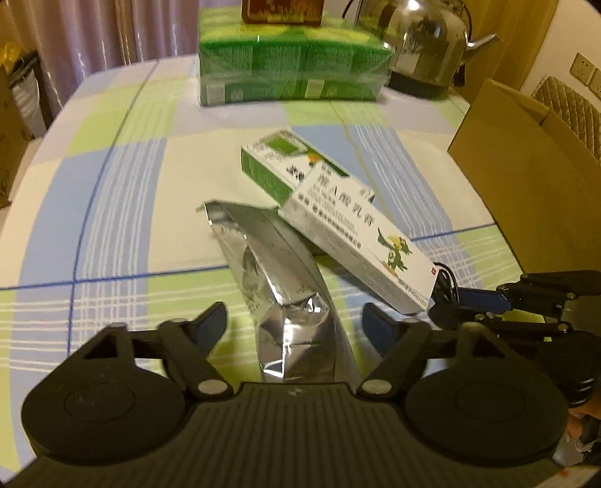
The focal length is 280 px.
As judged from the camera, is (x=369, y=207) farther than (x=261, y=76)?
No

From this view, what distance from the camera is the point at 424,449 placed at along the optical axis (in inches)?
1.50

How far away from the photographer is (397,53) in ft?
1.24

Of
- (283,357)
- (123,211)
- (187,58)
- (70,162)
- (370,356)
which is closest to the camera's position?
(283,357)

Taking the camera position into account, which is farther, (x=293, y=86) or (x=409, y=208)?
(x=293, y=86)

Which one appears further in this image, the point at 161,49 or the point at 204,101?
the point at 161,49

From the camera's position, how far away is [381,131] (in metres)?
0.33

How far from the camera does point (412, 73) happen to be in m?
0.40

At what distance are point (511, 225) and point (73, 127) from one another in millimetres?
564

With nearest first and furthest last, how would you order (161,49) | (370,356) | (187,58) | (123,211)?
1. (370,356)
2. (123,211)
3. (187,58)
4. (161,49)

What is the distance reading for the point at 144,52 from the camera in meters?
0.88

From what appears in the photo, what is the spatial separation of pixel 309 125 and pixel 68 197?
0.28 meters

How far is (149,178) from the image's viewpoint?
0.782 feet

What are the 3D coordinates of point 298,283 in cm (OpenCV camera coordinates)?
(0.1, 2.0, 12.8)

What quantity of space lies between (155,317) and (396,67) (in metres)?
0.50

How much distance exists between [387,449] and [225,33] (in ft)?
1.21

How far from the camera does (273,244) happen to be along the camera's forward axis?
14.9cm

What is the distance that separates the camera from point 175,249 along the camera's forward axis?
20.3cm

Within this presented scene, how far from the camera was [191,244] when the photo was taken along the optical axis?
0.681 feet

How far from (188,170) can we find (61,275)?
15.5 cm

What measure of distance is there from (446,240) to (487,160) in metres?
0.13

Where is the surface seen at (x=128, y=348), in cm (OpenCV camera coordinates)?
(-5.3, 3.4, 7.2)

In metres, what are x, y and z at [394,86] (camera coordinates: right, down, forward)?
(0.170, -0.268, 0.415)
